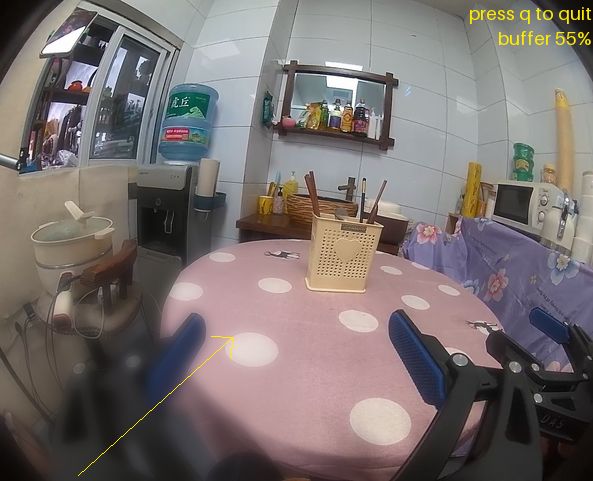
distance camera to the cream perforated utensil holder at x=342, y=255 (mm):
458
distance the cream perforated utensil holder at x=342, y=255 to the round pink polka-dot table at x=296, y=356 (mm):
238
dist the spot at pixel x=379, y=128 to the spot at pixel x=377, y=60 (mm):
577
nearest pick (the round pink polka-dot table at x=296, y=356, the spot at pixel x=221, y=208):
round pink polka-dot table at x=296, y=356
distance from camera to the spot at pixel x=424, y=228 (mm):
1001
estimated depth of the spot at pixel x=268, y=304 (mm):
400
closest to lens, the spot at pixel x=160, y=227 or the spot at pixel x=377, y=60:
spot at pixel x=160, y=227
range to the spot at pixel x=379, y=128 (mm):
1238
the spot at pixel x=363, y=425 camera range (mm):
177
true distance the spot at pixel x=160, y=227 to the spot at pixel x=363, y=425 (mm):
1105
